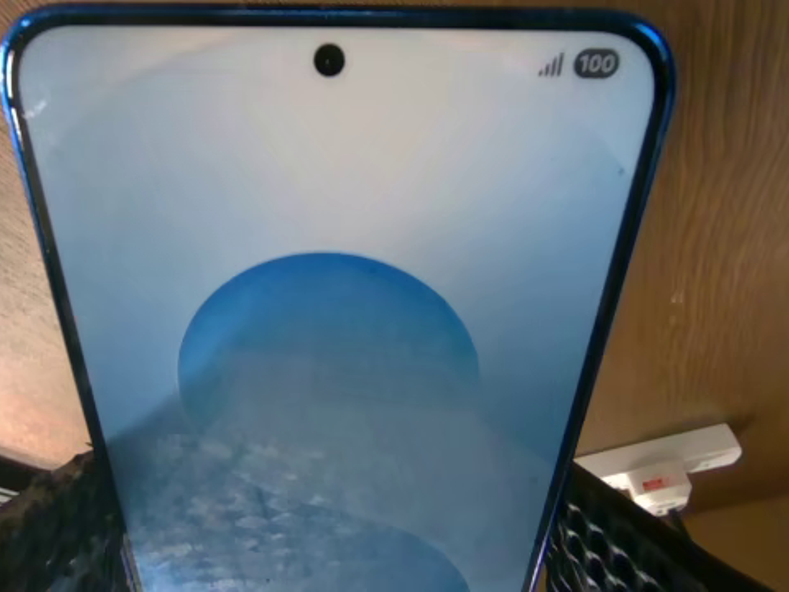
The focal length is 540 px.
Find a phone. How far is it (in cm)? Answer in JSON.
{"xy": [337, 183], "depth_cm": 6.6}
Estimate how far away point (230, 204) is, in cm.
6.8
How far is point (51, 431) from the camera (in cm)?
38.2
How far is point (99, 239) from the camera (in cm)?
7.0
